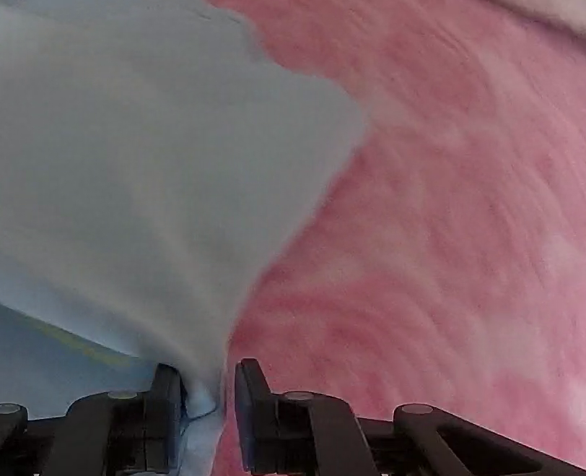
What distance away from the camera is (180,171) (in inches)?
8.00

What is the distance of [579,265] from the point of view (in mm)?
305

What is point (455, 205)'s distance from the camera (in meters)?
0.294

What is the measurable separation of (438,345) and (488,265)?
2.61 inches

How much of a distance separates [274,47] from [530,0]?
31.0cm

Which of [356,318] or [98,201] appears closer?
[98,201]

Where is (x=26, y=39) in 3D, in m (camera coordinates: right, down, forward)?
(-0.122, -0.094, 0.218)

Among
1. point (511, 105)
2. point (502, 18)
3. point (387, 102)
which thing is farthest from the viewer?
point (502, 18)

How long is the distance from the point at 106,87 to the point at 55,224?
74 millimetres

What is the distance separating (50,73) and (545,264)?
28.0 cm

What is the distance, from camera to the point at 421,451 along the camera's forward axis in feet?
0.254

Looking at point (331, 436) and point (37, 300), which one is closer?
point (331, 436)

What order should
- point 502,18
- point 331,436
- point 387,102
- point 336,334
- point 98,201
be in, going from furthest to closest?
point 502,18, point 387,102, point 336,334, point 98,201, point 331,436

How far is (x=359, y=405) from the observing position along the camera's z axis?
7.86 inches

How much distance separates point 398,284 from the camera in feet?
0.802

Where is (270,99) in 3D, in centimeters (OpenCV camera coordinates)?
(-0.9, -6.4, 24.5)

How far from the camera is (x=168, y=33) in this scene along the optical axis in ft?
0.845

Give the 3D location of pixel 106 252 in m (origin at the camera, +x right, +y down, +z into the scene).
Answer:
(-0.062, 0.005, 0.173)

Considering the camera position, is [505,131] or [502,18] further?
[502,18]

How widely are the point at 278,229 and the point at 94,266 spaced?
0.249 feet

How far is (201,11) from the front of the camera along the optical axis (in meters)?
0.320

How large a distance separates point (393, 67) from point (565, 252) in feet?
0.552

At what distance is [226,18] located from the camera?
320 mm
